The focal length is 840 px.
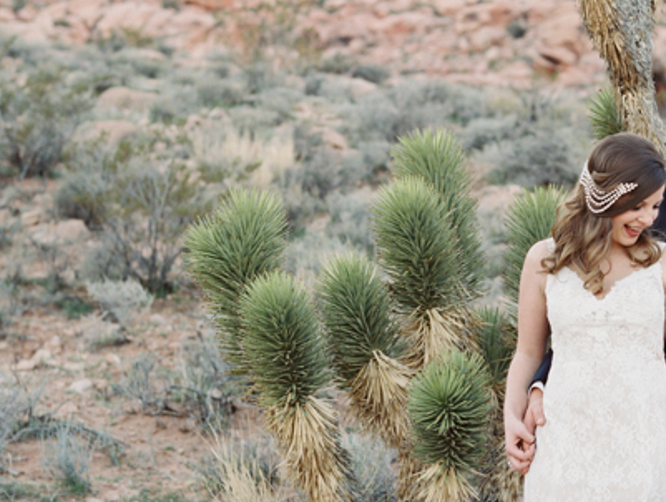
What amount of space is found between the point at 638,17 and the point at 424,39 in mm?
21871

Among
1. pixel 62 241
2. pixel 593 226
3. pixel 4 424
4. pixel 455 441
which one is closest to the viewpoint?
pixel 593 226

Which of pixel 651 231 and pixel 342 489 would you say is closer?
pixel 651 231

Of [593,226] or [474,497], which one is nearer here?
[593,226]

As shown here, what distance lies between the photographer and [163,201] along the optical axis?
7.80 meters

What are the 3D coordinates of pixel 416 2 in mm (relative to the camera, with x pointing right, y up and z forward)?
(2591, 7733, 25765)

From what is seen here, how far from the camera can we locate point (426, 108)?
42.7ft

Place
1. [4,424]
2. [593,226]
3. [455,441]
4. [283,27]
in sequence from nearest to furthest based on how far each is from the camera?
[593,226], [455,441], [4,424], [283,27]

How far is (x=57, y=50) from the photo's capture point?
19002mm

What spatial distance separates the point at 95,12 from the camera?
2686 cm

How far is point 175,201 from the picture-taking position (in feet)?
25.8

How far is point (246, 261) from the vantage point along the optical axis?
11.6 feet

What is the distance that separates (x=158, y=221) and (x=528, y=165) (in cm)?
470

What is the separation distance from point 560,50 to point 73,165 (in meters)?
16.6

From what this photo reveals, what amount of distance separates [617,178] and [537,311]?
0.52 meters

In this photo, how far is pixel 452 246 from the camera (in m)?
3.51

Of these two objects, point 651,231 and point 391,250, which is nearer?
point 651,231

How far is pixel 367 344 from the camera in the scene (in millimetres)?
3457

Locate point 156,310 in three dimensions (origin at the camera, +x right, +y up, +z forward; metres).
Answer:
(-1.47, -0.50, 7.39)

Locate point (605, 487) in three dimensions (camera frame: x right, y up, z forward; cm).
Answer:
(79, -68, 237)

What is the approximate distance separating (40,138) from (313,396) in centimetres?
761

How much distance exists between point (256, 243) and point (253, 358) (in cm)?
50

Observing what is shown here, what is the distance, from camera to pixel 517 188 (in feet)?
30.9
